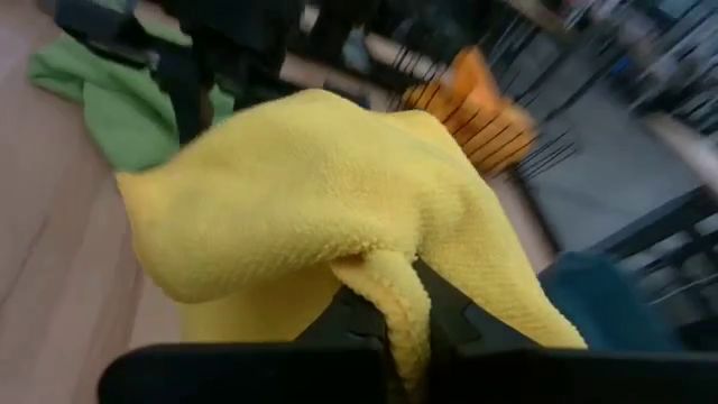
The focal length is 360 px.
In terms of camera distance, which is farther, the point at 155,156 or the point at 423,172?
the point at 155,156

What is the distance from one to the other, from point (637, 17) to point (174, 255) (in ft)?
12.92

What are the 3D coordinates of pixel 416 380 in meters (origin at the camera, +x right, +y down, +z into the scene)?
(0.012, 0.036, 0.074)

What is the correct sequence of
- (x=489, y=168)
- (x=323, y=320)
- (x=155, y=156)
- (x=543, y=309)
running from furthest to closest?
1. (x=489, y=168)
2. (x=155, y=156)
3. (x=543, y=309)
4. (x=323, y=320)

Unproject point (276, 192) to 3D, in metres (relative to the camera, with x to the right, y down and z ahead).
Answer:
(-0.022, -0.003, 0.098)

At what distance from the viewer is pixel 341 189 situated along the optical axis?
96 mm

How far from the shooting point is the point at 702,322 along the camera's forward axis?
1953mm

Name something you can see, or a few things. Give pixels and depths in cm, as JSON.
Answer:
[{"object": "yellow towel", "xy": [395, 294], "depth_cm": 7.5}]

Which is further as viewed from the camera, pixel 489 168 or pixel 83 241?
pixel 489 168

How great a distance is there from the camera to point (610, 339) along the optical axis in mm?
468

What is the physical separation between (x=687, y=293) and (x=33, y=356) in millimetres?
2981

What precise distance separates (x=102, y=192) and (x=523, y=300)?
0.32 meters

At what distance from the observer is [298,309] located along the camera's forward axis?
10.5cm

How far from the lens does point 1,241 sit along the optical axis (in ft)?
0.79

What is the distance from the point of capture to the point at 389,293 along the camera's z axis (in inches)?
2.97

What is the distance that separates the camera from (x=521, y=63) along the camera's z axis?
374.1cm

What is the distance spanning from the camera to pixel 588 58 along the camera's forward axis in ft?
11.29

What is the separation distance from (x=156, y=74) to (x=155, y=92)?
0.15 m
